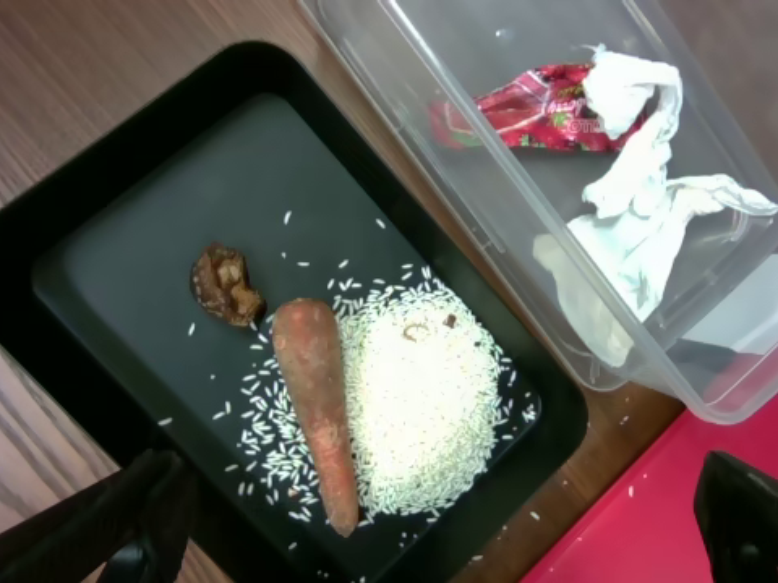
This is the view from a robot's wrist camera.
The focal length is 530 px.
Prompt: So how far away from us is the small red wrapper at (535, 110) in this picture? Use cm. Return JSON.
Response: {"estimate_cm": 30.7}

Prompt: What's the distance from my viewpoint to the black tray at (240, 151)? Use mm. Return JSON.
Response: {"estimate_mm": 287}

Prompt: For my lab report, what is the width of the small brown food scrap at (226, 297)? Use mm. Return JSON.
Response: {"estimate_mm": 27}

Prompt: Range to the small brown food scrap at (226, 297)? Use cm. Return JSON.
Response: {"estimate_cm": 26.1}

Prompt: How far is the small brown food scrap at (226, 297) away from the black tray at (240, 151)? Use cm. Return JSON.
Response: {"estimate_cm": 8.4}

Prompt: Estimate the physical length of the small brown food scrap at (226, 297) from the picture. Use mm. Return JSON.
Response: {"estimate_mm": 41}

